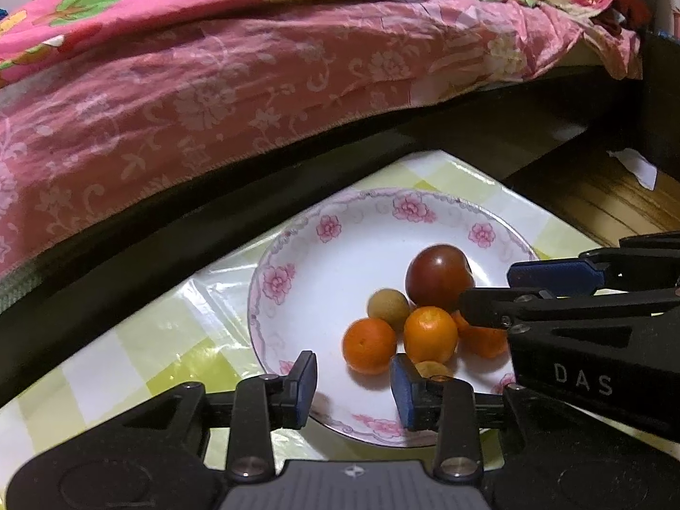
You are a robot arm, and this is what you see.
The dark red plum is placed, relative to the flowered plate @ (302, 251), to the right in this shot.
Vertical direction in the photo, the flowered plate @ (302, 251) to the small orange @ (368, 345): down.
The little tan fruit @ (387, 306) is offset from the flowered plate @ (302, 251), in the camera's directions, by 55 mm right, 34 mm down and 38 mm back.
